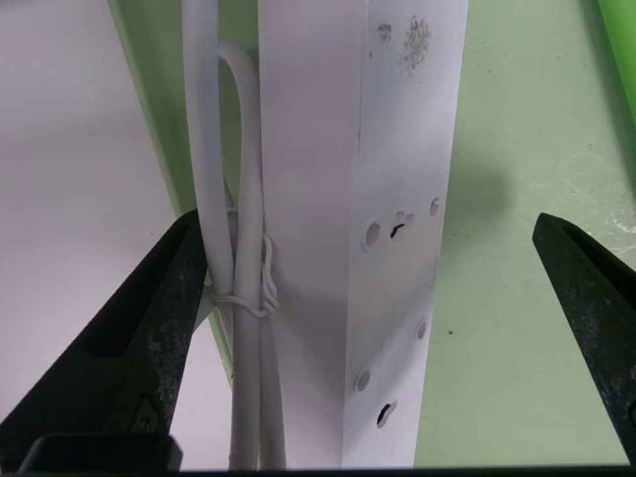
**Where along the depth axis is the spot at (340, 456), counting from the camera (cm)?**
11.6

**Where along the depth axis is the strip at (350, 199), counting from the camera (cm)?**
9.0

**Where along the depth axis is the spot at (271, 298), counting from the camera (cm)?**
10.6

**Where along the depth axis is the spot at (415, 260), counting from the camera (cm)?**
11.7

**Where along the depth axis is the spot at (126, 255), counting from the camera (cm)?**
17.6

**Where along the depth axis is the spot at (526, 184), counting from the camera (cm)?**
13.7

